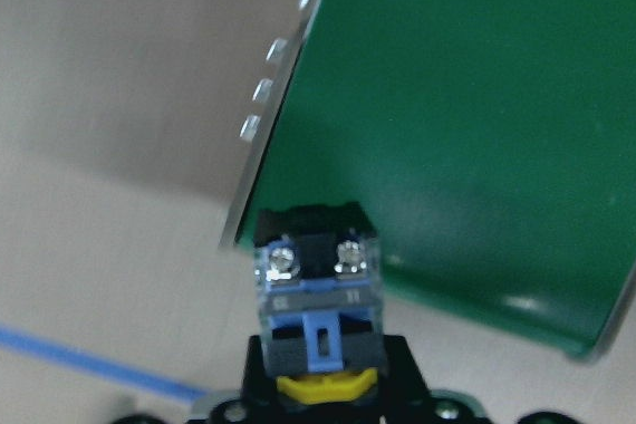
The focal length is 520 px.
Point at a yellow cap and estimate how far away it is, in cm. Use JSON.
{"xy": [341, 386], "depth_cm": 12.6}
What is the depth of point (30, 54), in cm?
24.8
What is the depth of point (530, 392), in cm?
28.6
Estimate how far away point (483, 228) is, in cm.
19.6
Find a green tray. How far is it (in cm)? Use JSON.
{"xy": [463, 98], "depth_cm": 18.9}
